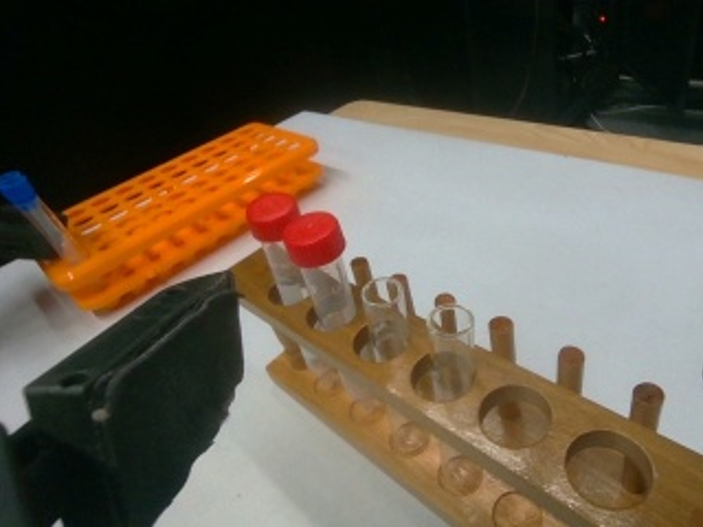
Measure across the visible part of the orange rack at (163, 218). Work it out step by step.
Actual size ≈ 23.3 cm
Edge pixels: (52, 278), (315, 146)
Size in pixels = √((315 − 52)² + (278 − 146)²) = 294 px
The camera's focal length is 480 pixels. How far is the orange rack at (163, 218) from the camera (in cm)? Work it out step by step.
Depth = focal length × actual size ÷ size in pixels = 480 × 23.3 ÷ 294 = 38.0 cm
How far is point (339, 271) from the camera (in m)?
0.178
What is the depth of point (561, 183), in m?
0.409
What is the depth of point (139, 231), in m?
0.373
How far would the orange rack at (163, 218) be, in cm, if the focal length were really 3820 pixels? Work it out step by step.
Depth = focal length × actual size ÷ size in pixels = 3820 × 23.3 ÷ 294 = 302.7 cm
